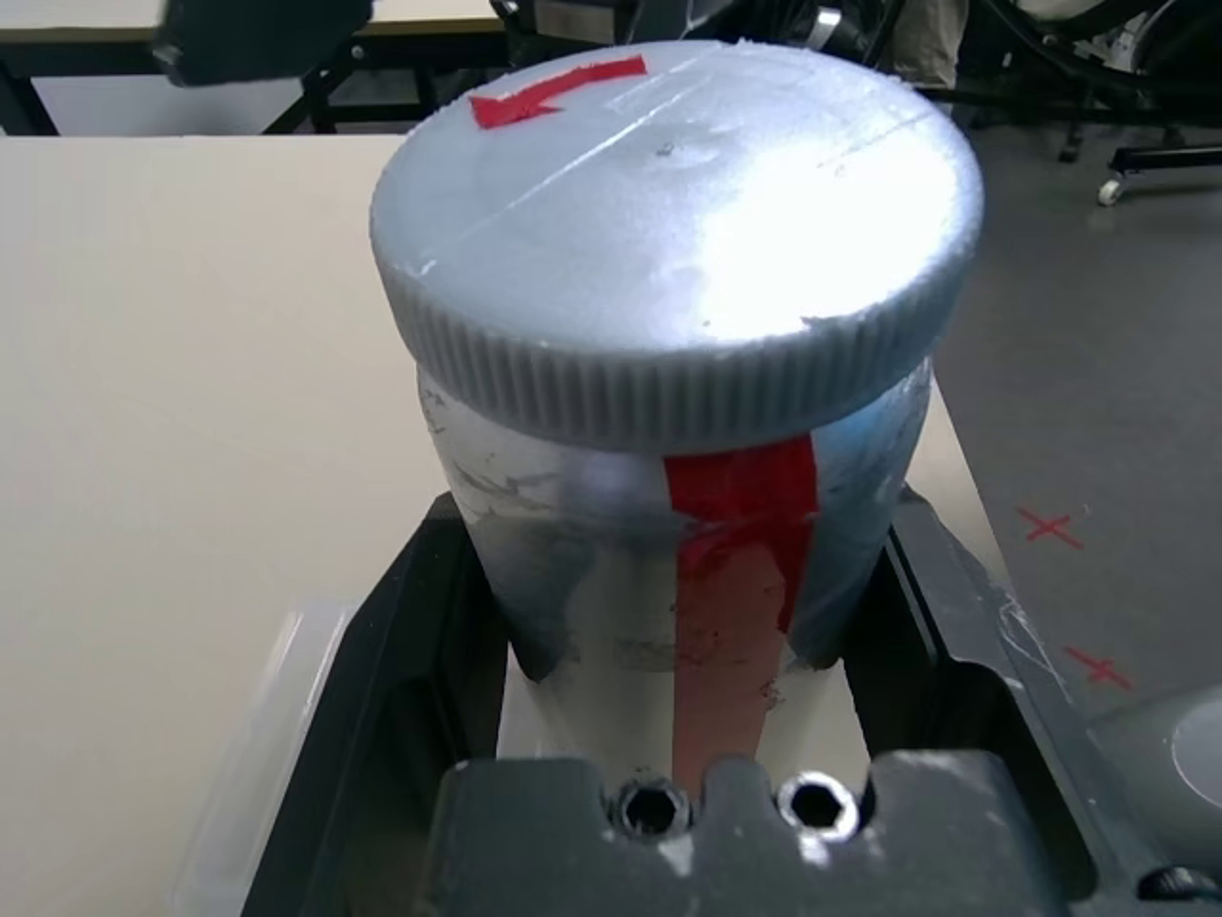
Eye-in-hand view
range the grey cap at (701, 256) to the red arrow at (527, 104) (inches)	1.3
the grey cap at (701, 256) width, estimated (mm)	55
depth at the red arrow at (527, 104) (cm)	8.4
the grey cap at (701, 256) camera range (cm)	6.6
